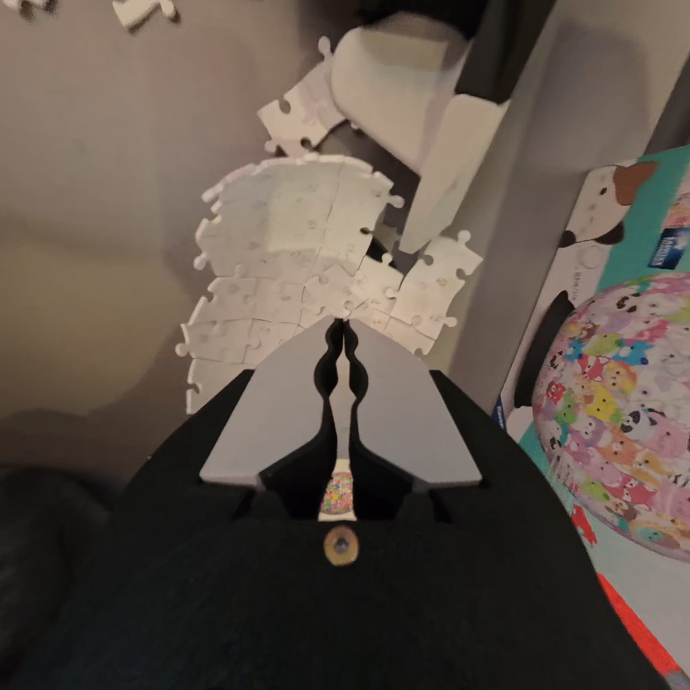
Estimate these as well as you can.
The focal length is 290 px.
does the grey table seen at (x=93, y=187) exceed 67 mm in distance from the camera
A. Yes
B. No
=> A. Yes
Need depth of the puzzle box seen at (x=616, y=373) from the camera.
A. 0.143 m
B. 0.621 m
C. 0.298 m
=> A. 0.143 m
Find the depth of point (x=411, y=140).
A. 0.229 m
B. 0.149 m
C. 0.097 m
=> C. 0.097 m
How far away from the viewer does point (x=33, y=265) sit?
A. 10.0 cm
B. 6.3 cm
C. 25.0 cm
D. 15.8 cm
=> D. 15.8 cm
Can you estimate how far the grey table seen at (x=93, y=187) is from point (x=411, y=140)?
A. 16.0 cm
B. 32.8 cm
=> A. 16.0 cm
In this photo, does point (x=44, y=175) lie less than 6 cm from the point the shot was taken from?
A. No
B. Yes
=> A. No
